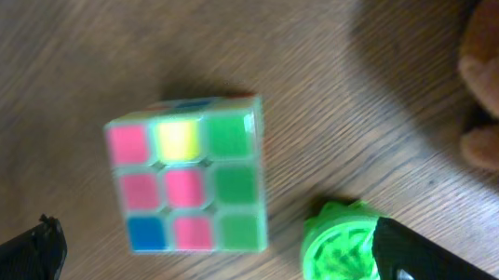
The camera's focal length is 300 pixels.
* **TCP to the colour cube near [186, 143] along tool axis (cm):** 3
* **jaw tip to the brown plush toy near [486, 50] distance (cm):** 12
* **the colour cube near [186, 143] alignment move from the tool axis (cm):** left: 1 / up: 2
